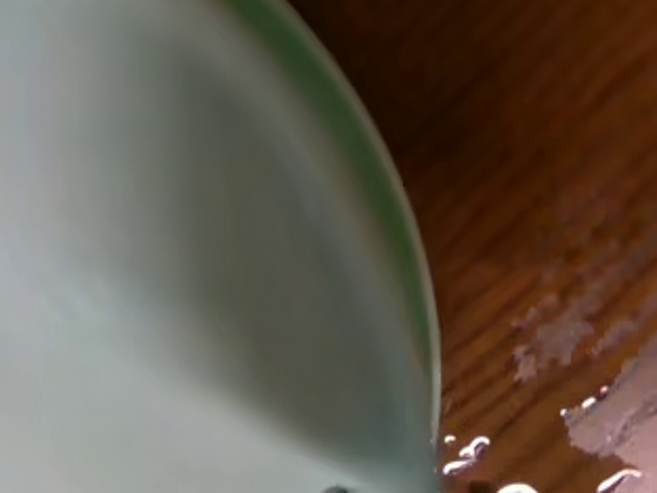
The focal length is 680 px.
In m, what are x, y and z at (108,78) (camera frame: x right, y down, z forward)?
(-0.042, -0.032, 0.137)

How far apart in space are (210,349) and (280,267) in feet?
0.078

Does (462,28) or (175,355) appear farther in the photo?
(175,355)

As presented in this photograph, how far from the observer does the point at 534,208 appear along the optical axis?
127 millimetres

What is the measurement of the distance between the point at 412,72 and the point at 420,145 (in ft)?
0.044

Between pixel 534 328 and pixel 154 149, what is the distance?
3.25 inches

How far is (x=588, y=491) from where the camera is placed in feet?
0.442

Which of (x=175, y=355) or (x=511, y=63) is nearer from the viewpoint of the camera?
(x=511, y=63)

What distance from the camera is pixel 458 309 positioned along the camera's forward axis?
13.4 cm

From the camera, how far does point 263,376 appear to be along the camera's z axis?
0.469ft

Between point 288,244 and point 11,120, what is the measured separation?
6.1 cm

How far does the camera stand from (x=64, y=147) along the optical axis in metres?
0.143

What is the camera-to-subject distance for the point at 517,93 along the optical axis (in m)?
0.124

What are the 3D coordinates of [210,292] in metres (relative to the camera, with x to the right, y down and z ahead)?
(-0.024, 0.010, 0.142)

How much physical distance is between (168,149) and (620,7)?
8.8 cm

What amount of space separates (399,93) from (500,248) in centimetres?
3.5

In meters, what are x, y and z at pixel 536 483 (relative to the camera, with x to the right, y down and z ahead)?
(0.044, 0.050, 0.137)

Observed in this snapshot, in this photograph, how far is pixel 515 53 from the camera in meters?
0.123

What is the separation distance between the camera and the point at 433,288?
0.134 meters

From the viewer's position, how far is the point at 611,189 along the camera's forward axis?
0.404 ft
